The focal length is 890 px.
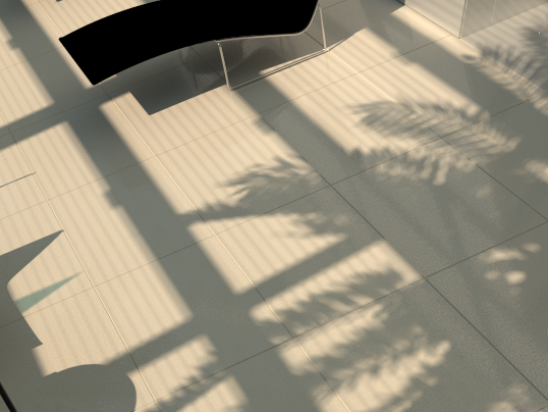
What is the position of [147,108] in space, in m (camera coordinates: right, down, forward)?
(-0.97, -0.72, 7.15)

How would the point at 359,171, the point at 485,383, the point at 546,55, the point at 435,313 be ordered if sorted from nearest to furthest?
the point at 485,383 → the point at 435,313 → the point at 359,171 → the point at 546,55

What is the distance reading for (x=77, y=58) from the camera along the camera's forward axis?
6.98m

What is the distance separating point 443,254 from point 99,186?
2.54 m

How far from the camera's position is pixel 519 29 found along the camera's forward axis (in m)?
7.09

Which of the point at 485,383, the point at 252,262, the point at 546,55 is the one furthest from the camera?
the point at 546,55

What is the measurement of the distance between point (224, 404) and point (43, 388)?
1.07 m

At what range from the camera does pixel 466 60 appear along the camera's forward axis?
686cm

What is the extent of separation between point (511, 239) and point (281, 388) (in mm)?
1631

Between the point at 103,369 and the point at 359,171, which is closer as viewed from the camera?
the point at 103,369

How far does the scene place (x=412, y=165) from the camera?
5.91 m

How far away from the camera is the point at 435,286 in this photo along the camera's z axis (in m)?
4.94

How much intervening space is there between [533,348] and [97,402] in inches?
89.8

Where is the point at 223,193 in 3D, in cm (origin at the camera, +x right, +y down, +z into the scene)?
(-33, -8, 604)

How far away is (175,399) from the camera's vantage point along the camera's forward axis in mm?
4561

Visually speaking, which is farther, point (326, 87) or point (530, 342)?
point (326, 87)

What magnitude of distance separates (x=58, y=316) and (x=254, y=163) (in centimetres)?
176

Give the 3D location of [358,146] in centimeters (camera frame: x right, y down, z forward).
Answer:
(56, -38, 621)

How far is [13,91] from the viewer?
307 inches

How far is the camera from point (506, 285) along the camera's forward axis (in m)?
4.85

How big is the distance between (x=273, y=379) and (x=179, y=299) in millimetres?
934

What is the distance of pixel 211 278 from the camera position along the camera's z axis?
5329mm

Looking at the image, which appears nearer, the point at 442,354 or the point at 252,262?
the point at 442,354
